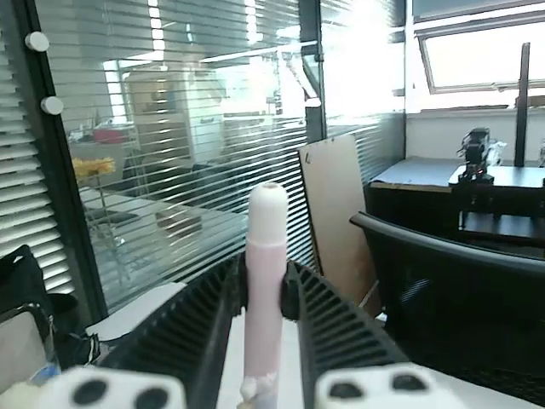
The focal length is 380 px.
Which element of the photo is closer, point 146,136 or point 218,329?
point 218,329

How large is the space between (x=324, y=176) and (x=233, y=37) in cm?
51.9

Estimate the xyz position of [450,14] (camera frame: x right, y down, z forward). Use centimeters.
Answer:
(78.5, -88.4, 178.5)

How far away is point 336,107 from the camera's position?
56.37 inches

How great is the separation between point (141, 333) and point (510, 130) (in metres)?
2.04

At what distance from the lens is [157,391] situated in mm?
74

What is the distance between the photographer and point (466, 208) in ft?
4.27

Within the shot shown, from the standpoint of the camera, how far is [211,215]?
1.01 m

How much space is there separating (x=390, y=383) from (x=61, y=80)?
77.8 centimetres

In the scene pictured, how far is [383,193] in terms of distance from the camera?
176.2cm

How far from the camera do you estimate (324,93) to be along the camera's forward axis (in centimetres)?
135.9

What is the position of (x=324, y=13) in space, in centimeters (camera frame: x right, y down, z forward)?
(14.8, -65.7, 132.1)

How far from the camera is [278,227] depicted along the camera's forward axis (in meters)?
0.13

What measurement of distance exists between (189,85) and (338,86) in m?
0.69

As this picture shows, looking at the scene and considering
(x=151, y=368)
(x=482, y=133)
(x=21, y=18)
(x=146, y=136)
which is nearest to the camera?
(x=151, y=368)

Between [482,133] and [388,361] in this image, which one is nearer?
[388,361]

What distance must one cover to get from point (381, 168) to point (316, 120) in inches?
22.66

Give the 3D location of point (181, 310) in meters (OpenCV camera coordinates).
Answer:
(-0.027, 0.029, 0.106)

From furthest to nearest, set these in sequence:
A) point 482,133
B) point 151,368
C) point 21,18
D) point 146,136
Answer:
point 482,133 > point 146,136 > point 21,18 > point 151,368

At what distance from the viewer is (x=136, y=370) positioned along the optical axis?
8.5 centimetres

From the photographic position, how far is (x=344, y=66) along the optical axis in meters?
1.46

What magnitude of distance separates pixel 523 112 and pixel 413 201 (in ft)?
1.75
